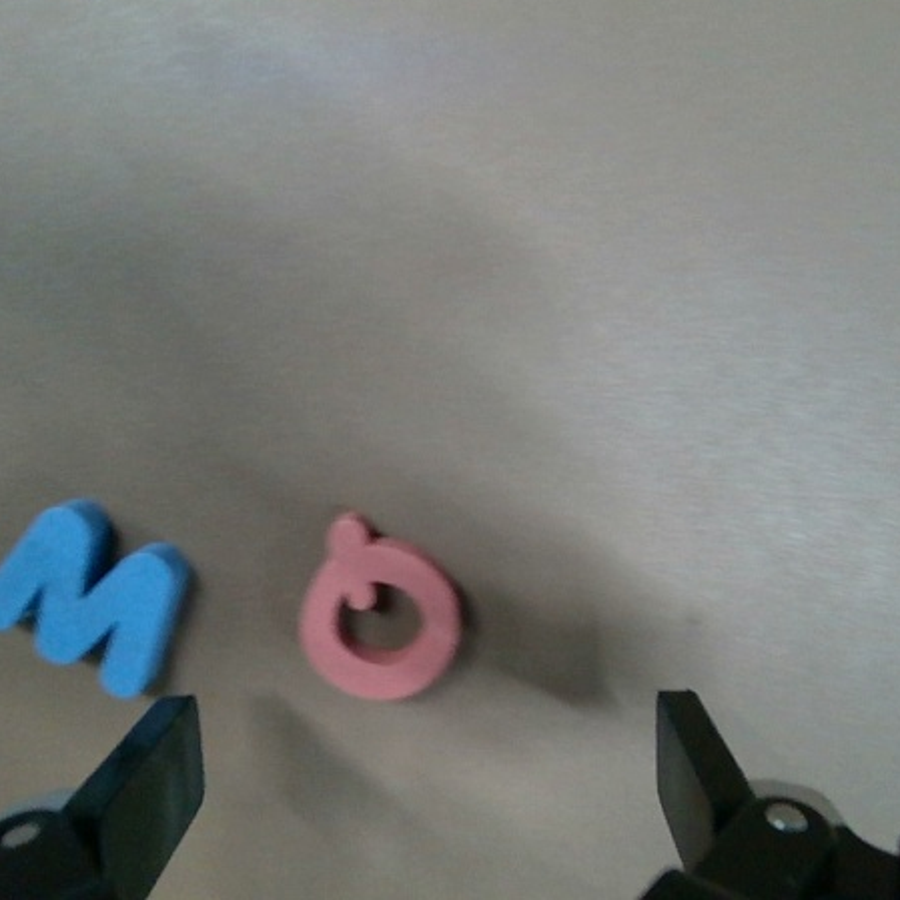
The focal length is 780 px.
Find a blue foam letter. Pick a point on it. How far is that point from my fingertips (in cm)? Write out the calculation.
Where the fingertips would meet: at (430, 704), depth ≈ 16.4 cm
Blue foam letter: at (51, 580), depth ≈ 15.9 cm
Forward = object depth − fingertip depth = 15.9 − 16.4 = -0.5 cm
Right of the fingertips ≈ -7.8 cm
Down from the fingertips ≈ -2.7 cm
Straight-line distance = √(forward² + right² + down²) = √((-0.5)² + (-7.8)² + (-2.7)²) = 8.3 cm
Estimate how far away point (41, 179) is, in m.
0.160
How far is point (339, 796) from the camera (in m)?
0.171
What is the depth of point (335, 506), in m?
0.165
